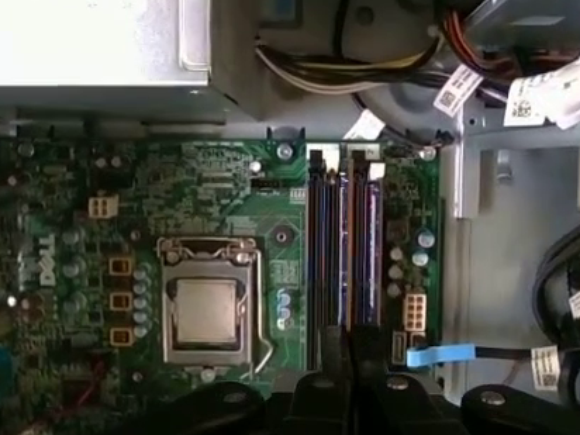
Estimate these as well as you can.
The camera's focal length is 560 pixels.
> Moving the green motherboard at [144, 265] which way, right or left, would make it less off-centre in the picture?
right
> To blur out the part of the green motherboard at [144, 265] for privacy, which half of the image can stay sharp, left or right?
right
